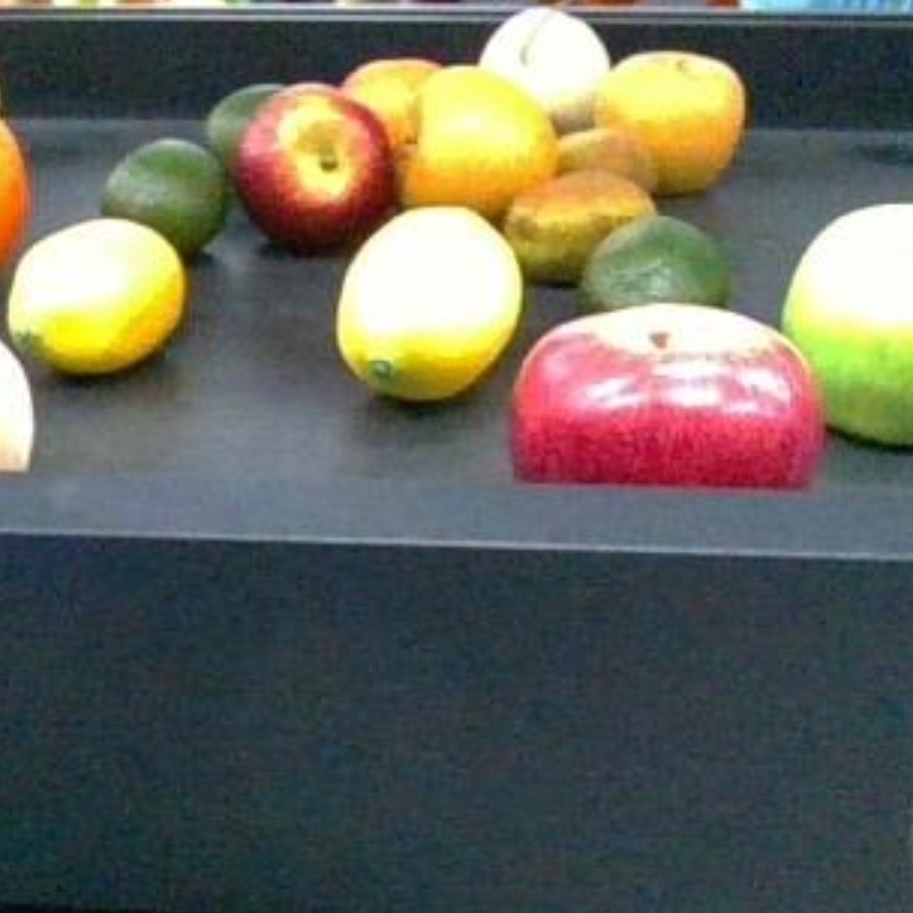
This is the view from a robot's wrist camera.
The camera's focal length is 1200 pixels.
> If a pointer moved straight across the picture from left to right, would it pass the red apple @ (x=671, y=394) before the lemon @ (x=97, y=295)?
no
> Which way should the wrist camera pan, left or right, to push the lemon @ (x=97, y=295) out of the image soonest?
right
